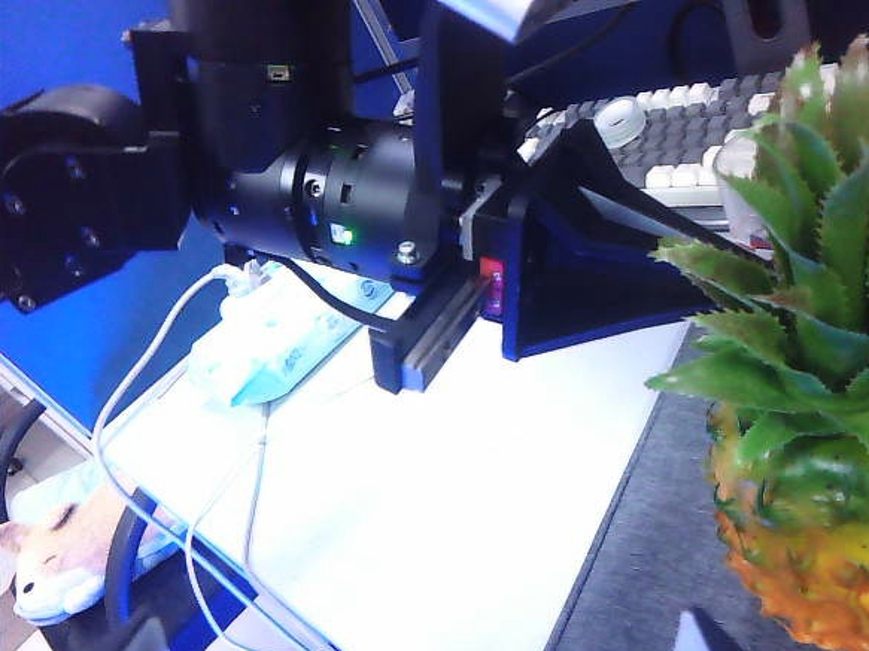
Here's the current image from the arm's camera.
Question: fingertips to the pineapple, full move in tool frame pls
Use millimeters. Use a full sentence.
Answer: In gripper coordinates, the offset from the fingertips to the pineapple is 105 mm right, 1 mm up and 102 mm forward.

